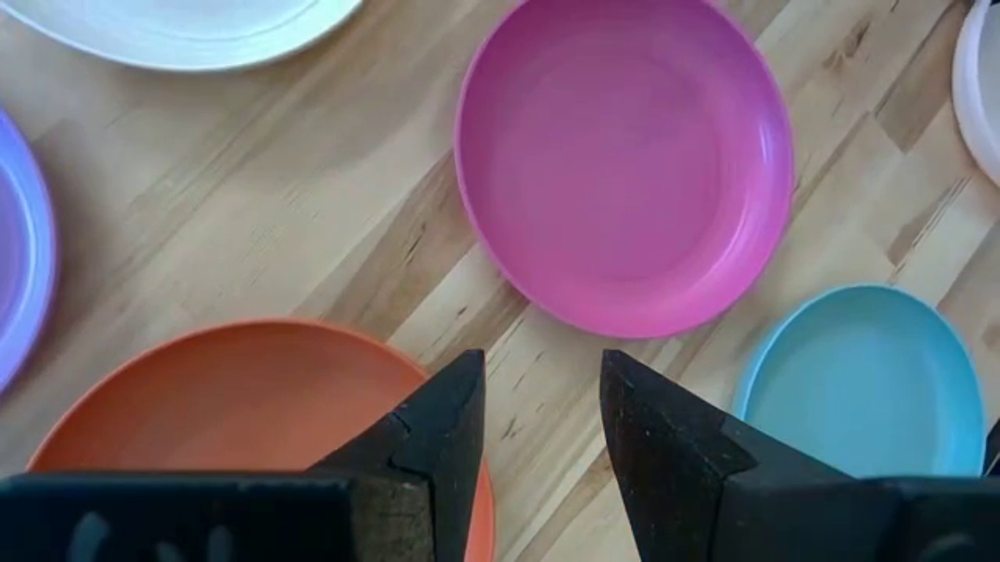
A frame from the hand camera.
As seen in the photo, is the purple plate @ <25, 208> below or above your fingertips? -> The purple plate @ <25, 208> appears above the fingertips in the photo.
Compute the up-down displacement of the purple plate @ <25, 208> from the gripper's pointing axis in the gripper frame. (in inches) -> The vertical component of the purple plate @ <25, 208>'s offset from the gripper axis, in the wrist image, is 0.5 inches up.
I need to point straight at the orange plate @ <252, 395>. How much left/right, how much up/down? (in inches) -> Getting the TCP in line with the orange plate @ <252, 395> takes 5.1 inches left and 3.0 inches down.
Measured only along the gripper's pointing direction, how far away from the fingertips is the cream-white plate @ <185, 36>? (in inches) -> In the gripper's forward direction, the gap from the tips to the cream-white plate @ <185, 36> measures 6.5 inches.
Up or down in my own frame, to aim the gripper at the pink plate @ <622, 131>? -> In the end effector's frame, the vertical direction toward the pink plate @ <622, 131> is up.
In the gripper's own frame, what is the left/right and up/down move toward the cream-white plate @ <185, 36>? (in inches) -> To center the cream-white plate @ <185, 36> on the tool axis, the gripper moves 6.3 inches left and 3.4 inches up.
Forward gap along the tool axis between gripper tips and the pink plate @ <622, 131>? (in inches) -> The forward distance from the fingertips along the tool axis to the pink plate @ <622, 131> is 8.2 inches.
